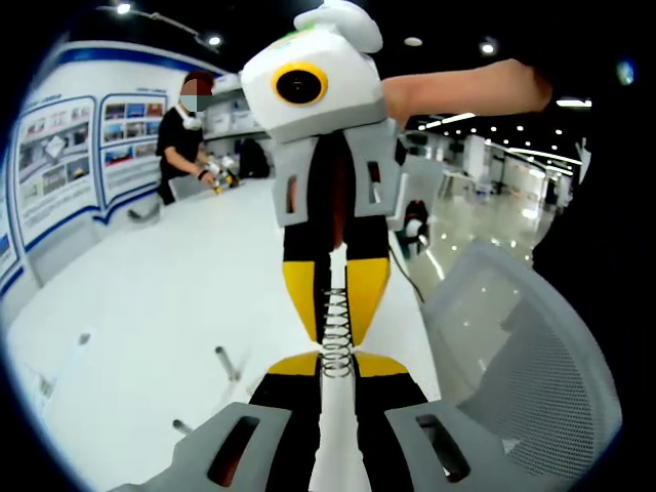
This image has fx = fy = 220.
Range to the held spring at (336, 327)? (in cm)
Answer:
11.3
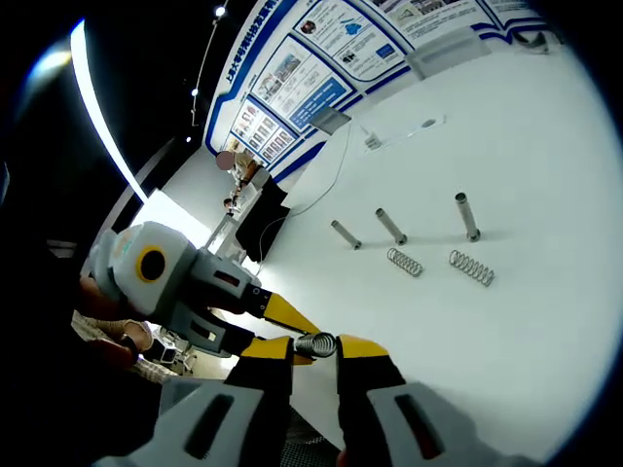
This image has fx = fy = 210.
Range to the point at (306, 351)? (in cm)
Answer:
12.3
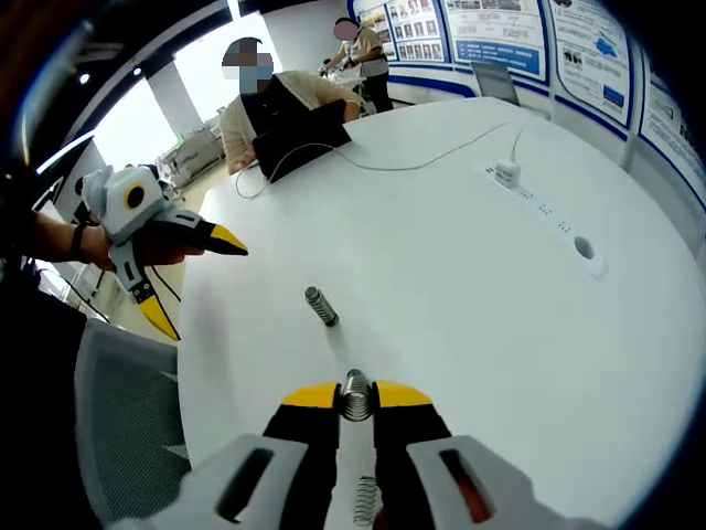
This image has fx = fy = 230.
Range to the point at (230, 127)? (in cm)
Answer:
65.7
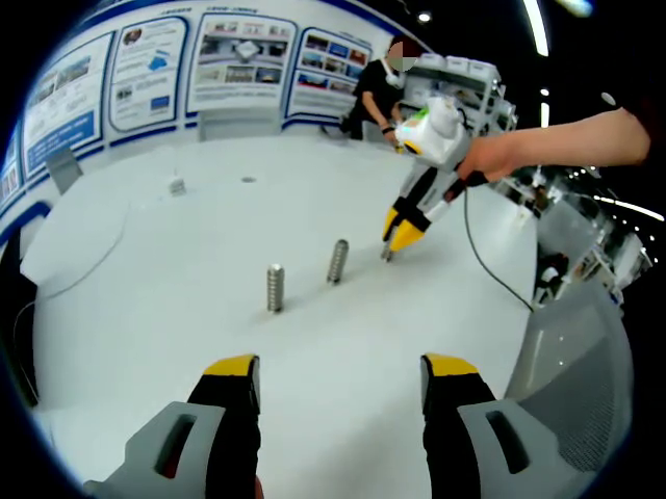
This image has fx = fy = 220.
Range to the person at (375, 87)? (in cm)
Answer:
109.0
